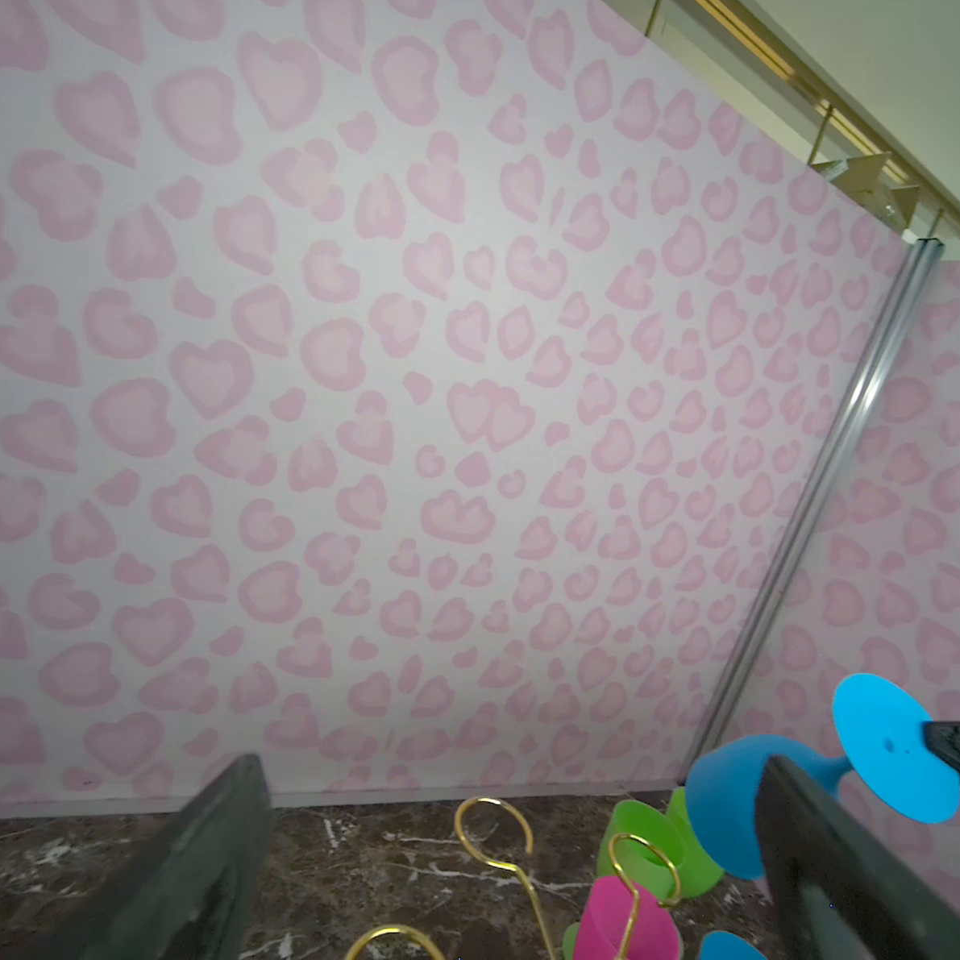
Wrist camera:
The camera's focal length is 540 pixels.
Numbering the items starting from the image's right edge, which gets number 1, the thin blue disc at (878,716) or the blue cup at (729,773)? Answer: the thin blue disc
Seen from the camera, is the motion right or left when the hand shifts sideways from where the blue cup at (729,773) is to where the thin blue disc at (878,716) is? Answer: right
